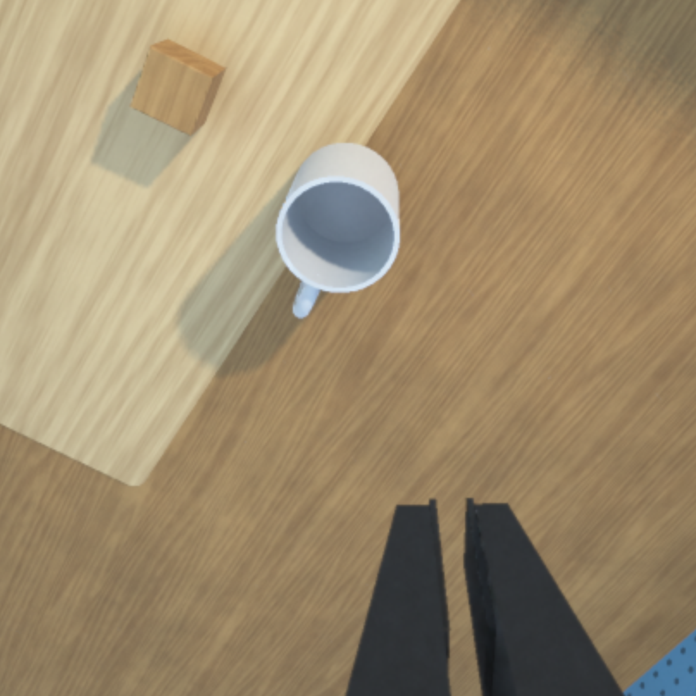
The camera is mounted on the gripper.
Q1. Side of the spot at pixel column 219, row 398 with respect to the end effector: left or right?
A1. Left

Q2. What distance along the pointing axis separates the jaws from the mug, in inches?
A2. 14.0 in

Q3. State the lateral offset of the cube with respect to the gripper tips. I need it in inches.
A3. 5.0 in to the left

